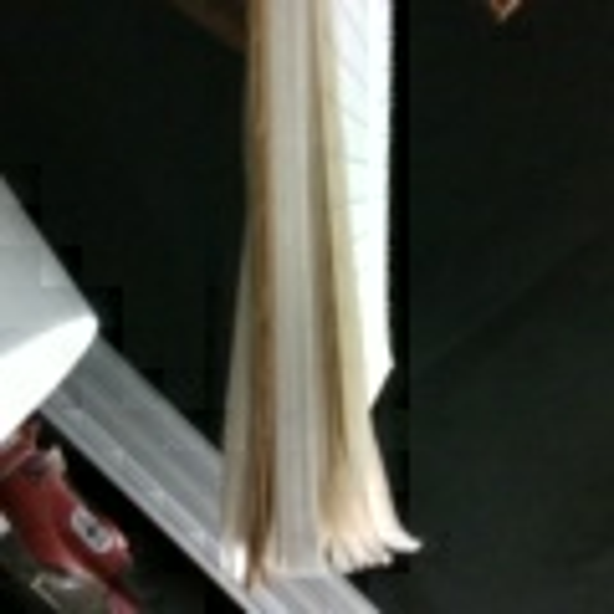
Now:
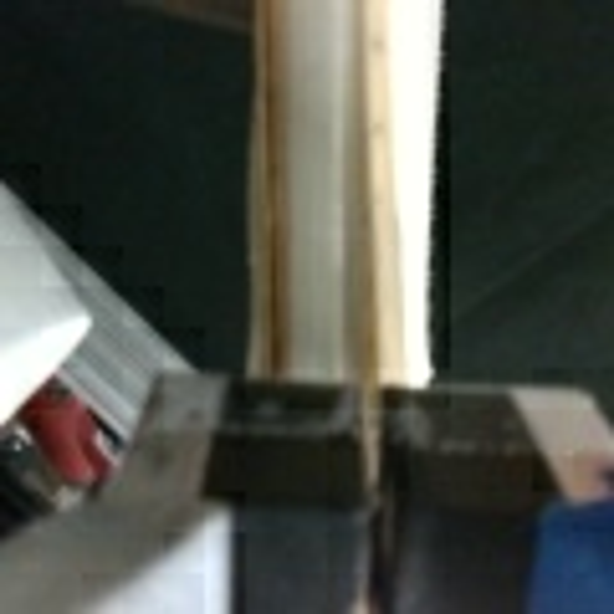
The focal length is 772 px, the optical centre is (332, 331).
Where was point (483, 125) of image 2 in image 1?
[443, 189]
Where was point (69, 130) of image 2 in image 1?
[61, 203]
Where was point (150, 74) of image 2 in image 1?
[139, 150]
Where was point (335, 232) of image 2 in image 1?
[300, 143]
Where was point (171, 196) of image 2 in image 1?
[156, 262]
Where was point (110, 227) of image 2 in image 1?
[97, 293]
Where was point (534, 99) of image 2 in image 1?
[487, 165]
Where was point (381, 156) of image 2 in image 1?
[329, 93]
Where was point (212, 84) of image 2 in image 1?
[196, 158]
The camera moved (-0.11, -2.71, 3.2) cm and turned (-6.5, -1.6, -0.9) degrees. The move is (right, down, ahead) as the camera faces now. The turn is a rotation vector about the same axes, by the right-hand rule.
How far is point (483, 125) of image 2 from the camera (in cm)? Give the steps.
Match in image 1: (443, 189)
Lens distortion: small
With the camera's turn undone = (443, 189) rotated by (6.5, 1.6, 0.9) degrees = (472, 97)
Shift in y = 97 - 125 = -28 px
Pixels from centre = 97 - 331 = -234 px
Depth = (focal length × move down - pixels from centre × move ahead) / shift = (772 × (-2.71) - (-234) × 3.2) / (-28) = (-2092.12 - (-748.8)) / (-28) = -1343.32 / (-28) = 48.0 cm
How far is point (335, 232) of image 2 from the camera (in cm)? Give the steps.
Match in image 1: (300, 143)
Lens distortion: small
With the camera's turn undone = (300, 143) rotated by (6.5, 1.6, 0.9) degrees = (325, 47)
Shift in y = 47 - 232 = -185 px
Pixels from centre = 47 - 331 = -284 px
Depth = (focal length × move down - pixels from centre × move ahead) / shift = (772 × (-2.71) - (-284) × 3.2) / (-185) = (-2092.12 - (-908.8)) / (-185) = -1183.32 / (-185) = 6.4 cm
